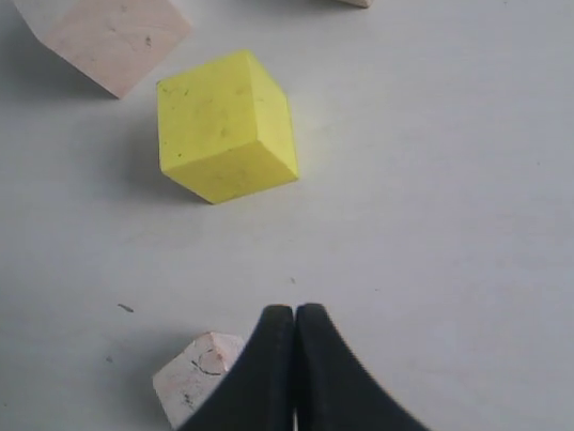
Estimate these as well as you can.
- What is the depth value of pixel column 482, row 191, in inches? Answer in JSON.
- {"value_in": 11.1}
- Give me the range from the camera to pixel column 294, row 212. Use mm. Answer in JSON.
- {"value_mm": 319}
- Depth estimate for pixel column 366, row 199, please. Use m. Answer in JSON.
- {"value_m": 0.304}
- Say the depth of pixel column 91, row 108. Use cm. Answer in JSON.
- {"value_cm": 41.3}
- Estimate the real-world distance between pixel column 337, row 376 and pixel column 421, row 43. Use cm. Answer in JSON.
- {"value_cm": 27.8}
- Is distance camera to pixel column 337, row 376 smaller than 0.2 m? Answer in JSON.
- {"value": true}
